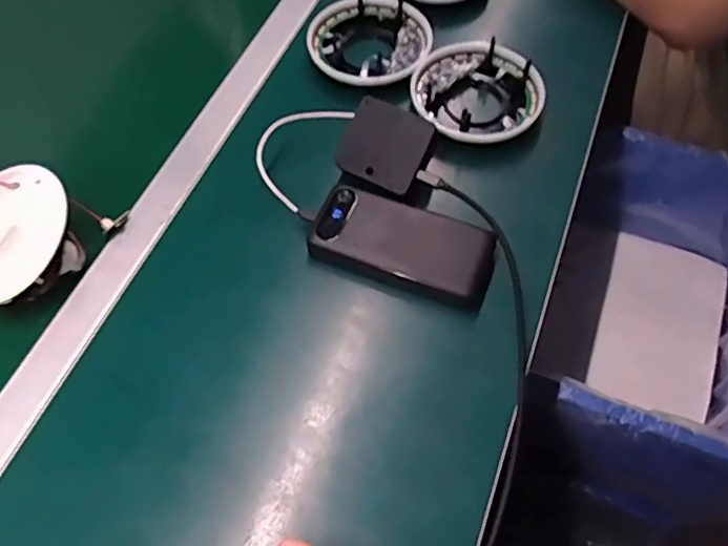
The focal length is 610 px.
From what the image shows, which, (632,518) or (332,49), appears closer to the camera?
(332,49)

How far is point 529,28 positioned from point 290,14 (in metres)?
0.321

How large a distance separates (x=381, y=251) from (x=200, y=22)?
101.5 centimetres

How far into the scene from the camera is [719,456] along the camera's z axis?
608 millimetres

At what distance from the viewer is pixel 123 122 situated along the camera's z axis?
1.509m

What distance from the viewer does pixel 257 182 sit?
0.560 meters

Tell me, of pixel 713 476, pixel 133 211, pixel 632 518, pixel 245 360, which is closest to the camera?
pixel 245 360

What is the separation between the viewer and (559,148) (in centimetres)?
60.9

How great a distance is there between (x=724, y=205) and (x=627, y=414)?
1.257ft

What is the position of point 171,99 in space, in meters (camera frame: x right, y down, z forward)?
(-0.456, -0.412, 1.446)

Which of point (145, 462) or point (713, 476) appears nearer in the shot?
point (145, 462)

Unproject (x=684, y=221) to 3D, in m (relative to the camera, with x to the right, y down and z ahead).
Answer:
(0.462, -0.075, 0.878)

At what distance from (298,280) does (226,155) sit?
14.5 cm

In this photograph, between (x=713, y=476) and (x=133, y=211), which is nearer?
(x=133, y=211)

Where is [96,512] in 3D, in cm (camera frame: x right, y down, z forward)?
(-20.2, 18.1, 46.0)

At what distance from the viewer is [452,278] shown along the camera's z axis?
51.2 cm

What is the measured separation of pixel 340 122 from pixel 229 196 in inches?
5.02

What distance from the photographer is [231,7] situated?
124.3 cm

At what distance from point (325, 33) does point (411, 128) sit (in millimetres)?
208

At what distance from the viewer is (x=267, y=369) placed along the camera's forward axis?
0.511 meters

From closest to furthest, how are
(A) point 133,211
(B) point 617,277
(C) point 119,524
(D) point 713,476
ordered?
(C) point 119,524, (A) point 133,211, (D) point 713,476, (B) point 617,277

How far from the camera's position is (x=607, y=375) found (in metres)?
0.942

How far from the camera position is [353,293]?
0.530 meters
